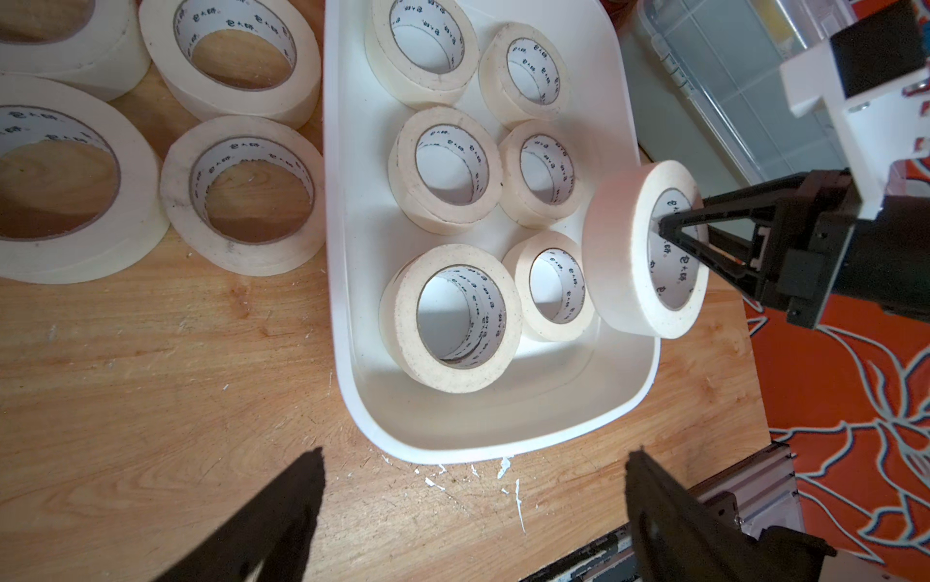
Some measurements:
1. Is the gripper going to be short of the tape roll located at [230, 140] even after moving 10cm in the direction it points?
yep
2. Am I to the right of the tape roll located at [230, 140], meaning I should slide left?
yep
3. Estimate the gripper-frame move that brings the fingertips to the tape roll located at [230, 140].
18.0cm left, 6.6cm up, 20.2cm forward
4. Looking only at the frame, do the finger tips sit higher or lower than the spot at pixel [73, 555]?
higher
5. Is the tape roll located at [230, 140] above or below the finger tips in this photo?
above
